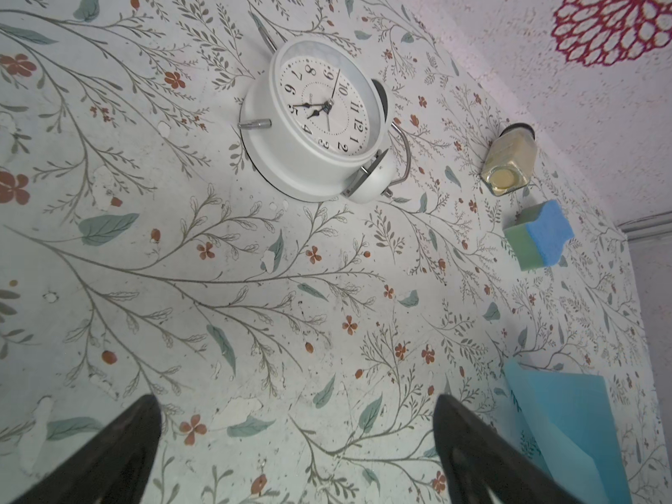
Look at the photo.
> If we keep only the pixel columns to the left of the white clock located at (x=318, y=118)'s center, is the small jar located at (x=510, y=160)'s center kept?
no
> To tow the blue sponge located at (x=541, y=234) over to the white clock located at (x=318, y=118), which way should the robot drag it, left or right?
left
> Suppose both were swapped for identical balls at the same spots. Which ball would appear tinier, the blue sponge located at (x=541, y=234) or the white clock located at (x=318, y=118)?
the blue sponge
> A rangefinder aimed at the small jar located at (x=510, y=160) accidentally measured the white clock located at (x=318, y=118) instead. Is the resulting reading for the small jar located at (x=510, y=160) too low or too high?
too low
